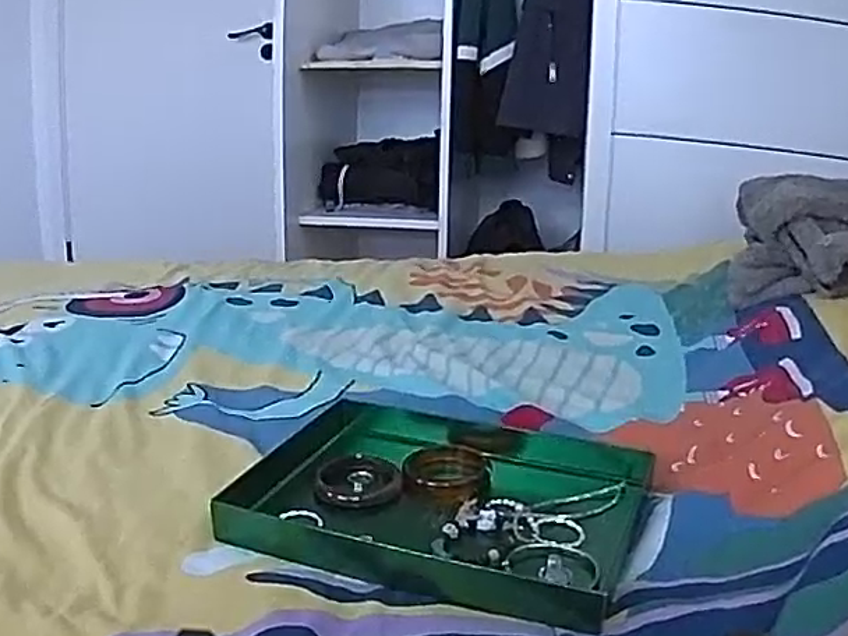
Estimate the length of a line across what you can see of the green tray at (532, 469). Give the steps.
Physical size ≈ 31.3 cm
Opposite edges: (251, 465), (630, 545)
Size in pixels = √((630 − 251)² + (545 − 465)²) = 387 px
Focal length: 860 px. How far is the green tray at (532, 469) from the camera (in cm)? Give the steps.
Depth = focal length × physical size / size in pixels = 860 × 31.3 / 387 = 69.6 cm
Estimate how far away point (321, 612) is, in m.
0.553
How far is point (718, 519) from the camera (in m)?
0.637
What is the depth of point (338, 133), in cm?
221.3
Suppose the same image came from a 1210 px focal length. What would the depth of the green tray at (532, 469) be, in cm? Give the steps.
Depth = focal length × physical size / size in pixels = 1210 × 31.3 / 387 = 97.9 cm
